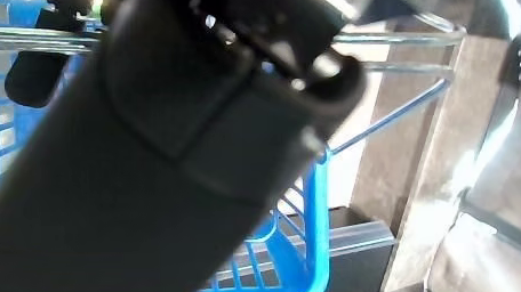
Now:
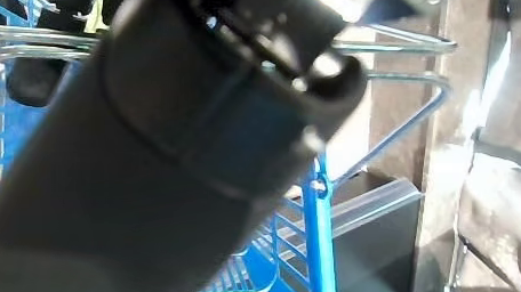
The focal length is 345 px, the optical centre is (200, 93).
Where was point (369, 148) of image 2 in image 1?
[355, 187]
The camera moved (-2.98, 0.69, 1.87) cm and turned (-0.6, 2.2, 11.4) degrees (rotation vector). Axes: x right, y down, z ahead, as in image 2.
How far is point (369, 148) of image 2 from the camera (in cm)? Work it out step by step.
In image 1: (355, 187)
Lens distortion: small
Corrected for the turn = (355, 187) rotated by (0.6, -2.2, -11.4) degrees = (354, 151)
Disparity in x = 354 − 369 = -15 px
Pixels from centre = 354 − 200 = 154 px
Depth = (focal length × move right − pixels from centre × move ahead) ÷ disparity = (345 × (-2.98) − 154 × 1.87) ÷ (-15) = (-1028.1 − 287.98) ÷ (-15) = -1316.08 ÷ (-15) = 87.7 cm
